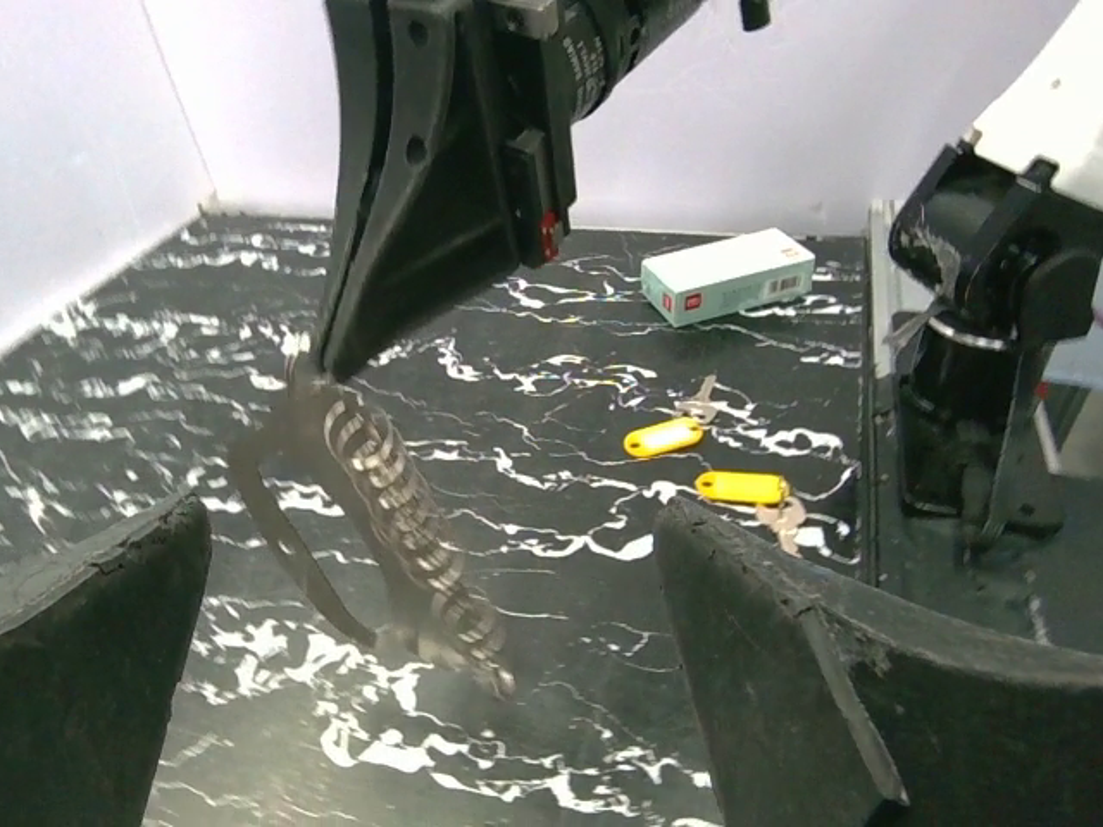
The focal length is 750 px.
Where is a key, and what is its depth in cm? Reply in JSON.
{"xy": [781, 517], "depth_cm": 39.9}
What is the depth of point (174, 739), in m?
0.348
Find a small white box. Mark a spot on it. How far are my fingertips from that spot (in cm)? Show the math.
Where the fingertips would meet: pixel (429, 509), depth ≈ 14.9 cm
Small white box: pixel (747, 271), depth ≈ 54.6 cm
Forward = object depth − fingertip depth = 54.6 − 14.9 = 39.7 cm
Right of the fingertips ≈ 22.7 cm
Down from the fingertips ≈ -12.7 cm
Total distance = √(forward² + right² + down²) = √(39.7² + 22.7² + (-12.7)²) = 47.5 cm
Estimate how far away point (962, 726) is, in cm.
6.3
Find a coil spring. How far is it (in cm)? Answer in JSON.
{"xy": [366, 443], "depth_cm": 26.2}
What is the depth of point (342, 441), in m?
0.261
